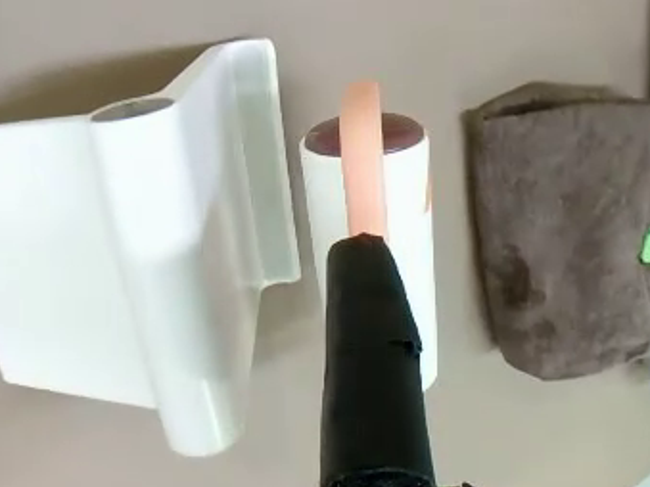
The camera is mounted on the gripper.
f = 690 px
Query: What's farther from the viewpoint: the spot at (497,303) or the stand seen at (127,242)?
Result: When the spot at (497,303) and the stand seen at (127,242) are compared by camera distance, the farther is the spot at (497,303).
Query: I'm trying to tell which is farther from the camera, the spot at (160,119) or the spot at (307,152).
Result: Measured from the camera, the farther of the spot at (160,119) and the spot at (307,152) is the spot at (307,152).
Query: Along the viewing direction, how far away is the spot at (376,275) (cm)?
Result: The spot at (376,275) has a depth from the camera of 17.2 cm.
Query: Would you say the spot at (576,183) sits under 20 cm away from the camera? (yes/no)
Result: no
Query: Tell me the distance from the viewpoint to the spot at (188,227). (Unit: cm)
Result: The depth of the spot at (188,227) is 18.5 cm.
